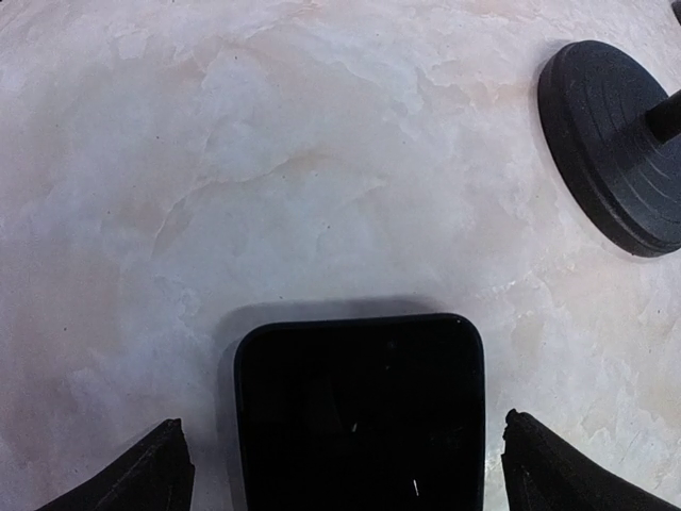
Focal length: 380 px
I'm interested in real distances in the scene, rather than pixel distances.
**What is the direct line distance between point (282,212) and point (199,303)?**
0.037 meters.

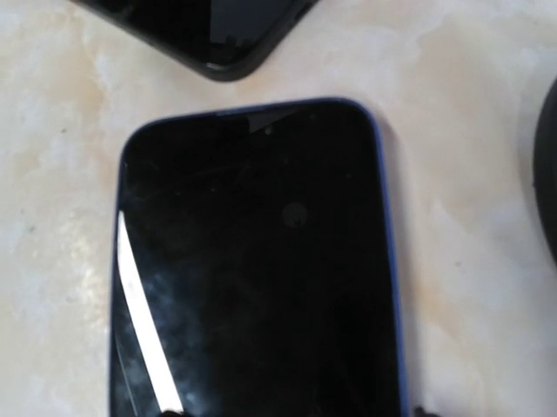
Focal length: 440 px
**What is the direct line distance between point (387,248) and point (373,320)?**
0.018 meters.

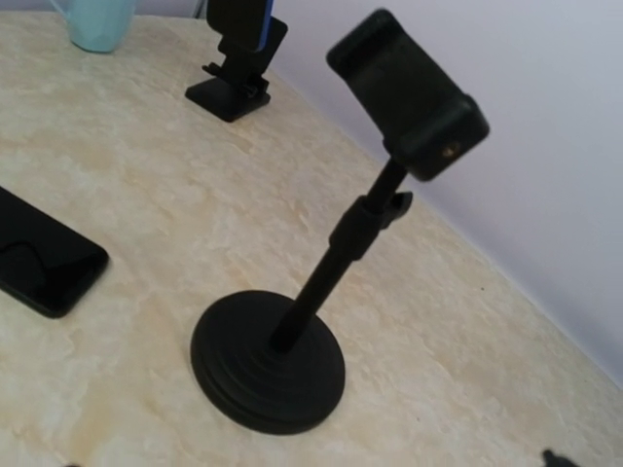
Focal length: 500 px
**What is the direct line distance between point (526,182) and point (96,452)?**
0.538 meters.

